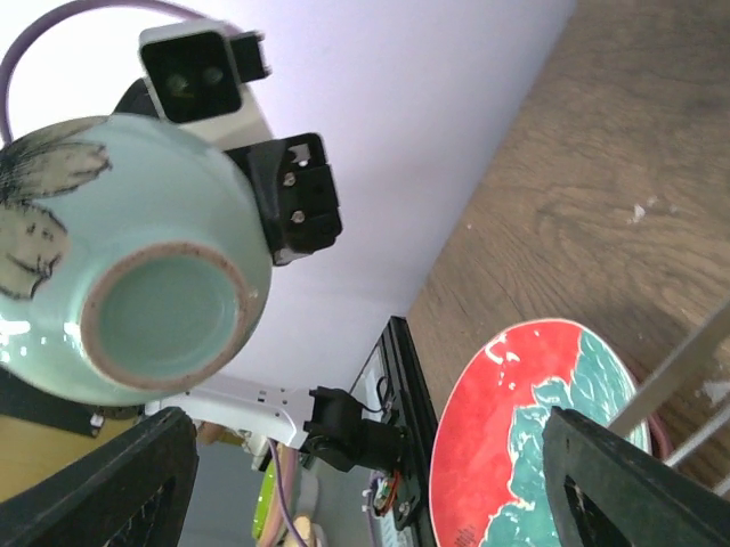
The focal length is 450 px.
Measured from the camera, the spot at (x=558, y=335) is 14 inches away.
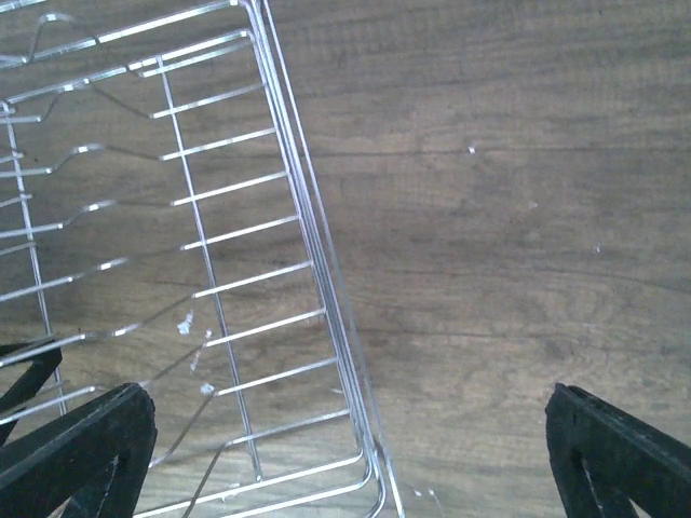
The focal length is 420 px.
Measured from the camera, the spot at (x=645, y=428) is 3 inches away.
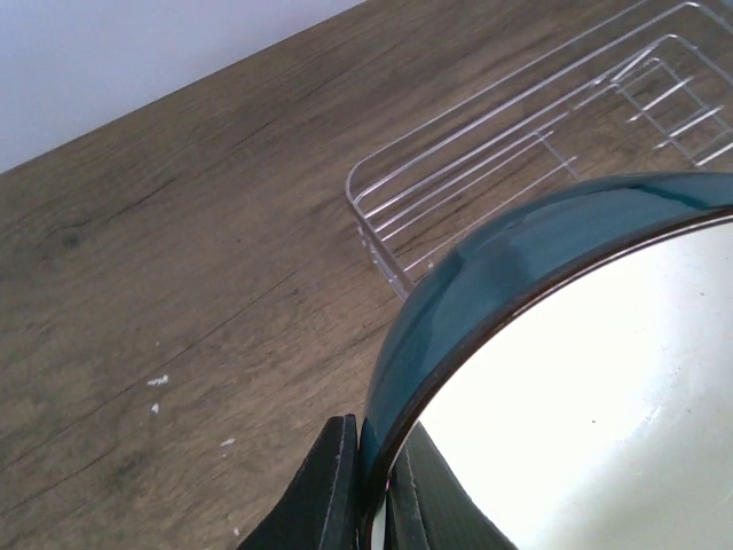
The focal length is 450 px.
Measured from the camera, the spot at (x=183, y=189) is 15 inches away.
